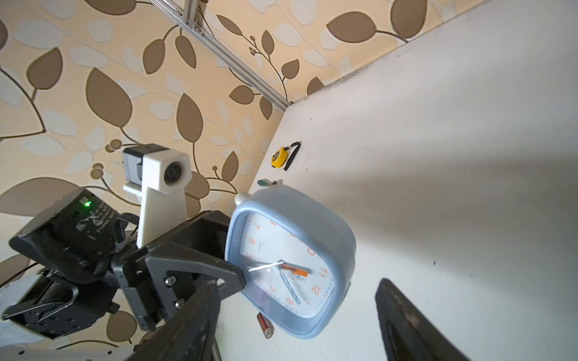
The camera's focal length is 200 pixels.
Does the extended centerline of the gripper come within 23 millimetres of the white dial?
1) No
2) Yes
1
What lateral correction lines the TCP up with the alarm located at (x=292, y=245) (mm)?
Left: 2 millimetres
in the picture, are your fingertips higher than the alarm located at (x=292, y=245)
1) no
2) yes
1
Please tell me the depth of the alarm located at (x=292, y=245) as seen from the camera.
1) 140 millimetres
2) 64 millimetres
1
